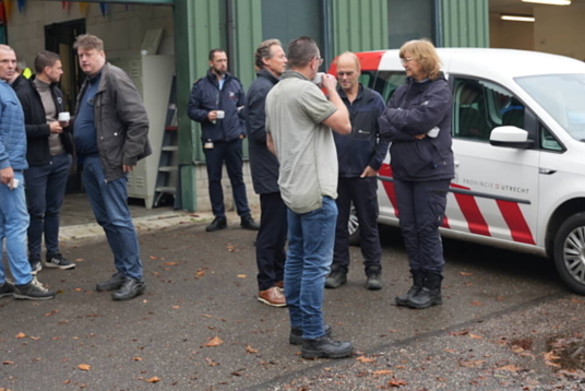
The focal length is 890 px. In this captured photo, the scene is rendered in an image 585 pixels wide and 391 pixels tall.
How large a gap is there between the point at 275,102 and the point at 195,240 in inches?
163

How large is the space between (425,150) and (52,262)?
3.80 m

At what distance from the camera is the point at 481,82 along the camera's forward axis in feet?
25.4

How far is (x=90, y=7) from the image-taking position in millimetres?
13164

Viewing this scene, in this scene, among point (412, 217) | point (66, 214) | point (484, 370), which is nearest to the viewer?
point (484, 370)

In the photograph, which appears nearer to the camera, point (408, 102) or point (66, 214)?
point (408, 102)

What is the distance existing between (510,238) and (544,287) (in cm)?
49

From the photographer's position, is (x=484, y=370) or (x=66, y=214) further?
(x=66, y=214)

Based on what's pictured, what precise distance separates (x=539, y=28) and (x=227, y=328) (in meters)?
16.5

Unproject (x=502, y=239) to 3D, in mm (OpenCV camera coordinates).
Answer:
(1773, 371, 7500)

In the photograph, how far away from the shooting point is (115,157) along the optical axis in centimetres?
678

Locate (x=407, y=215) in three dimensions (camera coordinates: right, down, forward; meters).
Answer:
(0.86, 0.15, 6.60)

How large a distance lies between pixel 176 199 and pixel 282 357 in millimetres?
5916

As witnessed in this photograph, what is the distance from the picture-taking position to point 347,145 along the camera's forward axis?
23.1 feet

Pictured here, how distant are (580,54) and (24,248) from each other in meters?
15.2

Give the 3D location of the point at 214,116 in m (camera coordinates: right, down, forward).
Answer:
(-0.83, -0.84, 9.43)

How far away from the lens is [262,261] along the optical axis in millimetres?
6849

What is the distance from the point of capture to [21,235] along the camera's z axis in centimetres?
692

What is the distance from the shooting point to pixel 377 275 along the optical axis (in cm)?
725

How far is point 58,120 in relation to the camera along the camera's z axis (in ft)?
25.2

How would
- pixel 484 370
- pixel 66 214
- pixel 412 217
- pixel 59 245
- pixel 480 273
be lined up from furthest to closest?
pixel 66 214 > pixel 59 245 > pixel 480 273 > pixel 412 217 > pixel 484 370

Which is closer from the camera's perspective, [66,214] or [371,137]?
[371,137]

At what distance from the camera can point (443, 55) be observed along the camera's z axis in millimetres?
8285
